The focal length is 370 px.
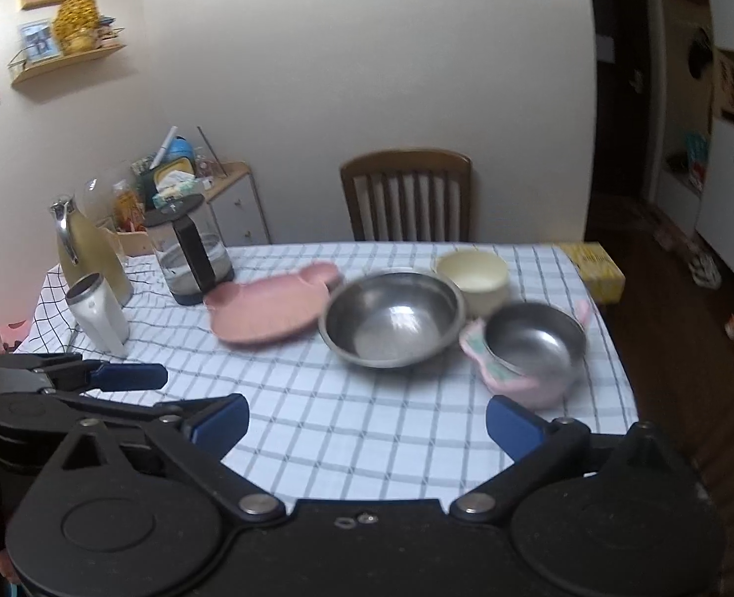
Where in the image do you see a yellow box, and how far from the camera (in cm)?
[594, 269], 111.3 cm

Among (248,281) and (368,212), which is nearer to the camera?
(248,281)

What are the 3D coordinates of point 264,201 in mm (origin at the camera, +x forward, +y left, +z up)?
(1431, 417, 398)

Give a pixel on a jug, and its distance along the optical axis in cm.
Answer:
[87, 250], 60.2 cm

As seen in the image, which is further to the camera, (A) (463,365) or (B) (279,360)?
(B) (279,360)

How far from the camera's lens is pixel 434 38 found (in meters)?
0.942

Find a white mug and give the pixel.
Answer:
[97, 314]

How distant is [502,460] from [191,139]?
4.997 feet

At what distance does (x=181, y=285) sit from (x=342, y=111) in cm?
85.4

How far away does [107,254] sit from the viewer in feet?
2.158

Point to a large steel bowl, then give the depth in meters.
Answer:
[394, 319], 0.536 meters

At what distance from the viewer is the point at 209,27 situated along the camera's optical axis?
3.268 feet

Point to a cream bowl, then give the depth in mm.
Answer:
(476, 274), 571 mm

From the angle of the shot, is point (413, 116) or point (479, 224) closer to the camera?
point (413, 116)

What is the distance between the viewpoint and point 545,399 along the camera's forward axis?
35.0 centimetres

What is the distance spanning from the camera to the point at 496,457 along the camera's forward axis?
1.114 feet

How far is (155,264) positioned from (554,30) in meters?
1.365

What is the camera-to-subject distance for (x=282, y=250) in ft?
2.522

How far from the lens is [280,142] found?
4.147 ft

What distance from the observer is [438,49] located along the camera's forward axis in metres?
0.963

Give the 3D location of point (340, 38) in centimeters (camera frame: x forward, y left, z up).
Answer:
(99.2, 8.7, 85.7)

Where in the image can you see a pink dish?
(530,356)

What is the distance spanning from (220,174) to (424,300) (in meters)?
1.119
